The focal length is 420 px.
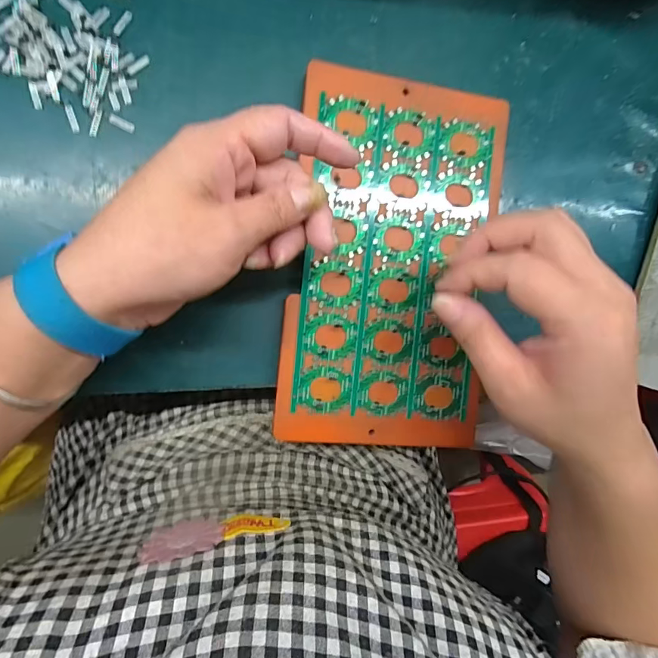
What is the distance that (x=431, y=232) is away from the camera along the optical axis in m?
0.28

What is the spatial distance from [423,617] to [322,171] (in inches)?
9.82

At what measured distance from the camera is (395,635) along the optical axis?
178mm

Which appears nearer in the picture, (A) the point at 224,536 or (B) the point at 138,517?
(A) the point at 224,536

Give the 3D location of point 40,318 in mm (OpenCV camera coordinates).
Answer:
(-117, -4, 170)

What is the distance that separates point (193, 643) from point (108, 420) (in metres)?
0.23

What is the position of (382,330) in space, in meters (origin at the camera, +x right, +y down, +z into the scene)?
(0.035, 0.001, 0.276)

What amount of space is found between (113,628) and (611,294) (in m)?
0.25

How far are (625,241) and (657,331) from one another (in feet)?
0.24

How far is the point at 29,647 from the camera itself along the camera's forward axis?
0.515 feet

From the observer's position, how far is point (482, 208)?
0.28m

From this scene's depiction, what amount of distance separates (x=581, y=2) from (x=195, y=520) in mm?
440

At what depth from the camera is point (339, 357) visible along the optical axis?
10.70 inches

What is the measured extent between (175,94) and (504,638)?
0.35 m

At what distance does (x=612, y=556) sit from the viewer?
248 mm

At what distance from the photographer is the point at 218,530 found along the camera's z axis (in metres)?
0.21

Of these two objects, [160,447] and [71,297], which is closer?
[71,297]

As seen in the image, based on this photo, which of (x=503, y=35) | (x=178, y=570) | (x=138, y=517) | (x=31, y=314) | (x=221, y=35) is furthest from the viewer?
(x=503, y=35)

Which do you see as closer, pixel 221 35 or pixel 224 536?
pixel 224 536

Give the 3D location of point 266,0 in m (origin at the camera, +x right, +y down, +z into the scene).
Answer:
(-0.040, -0.211, 0.270)

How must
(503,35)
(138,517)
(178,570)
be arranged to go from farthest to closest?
(503,35) > (138,517) > (178,570)

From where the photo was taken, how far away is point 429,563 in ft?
0.75

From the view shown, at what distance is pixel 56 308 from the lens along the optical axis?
17.0 centimetres
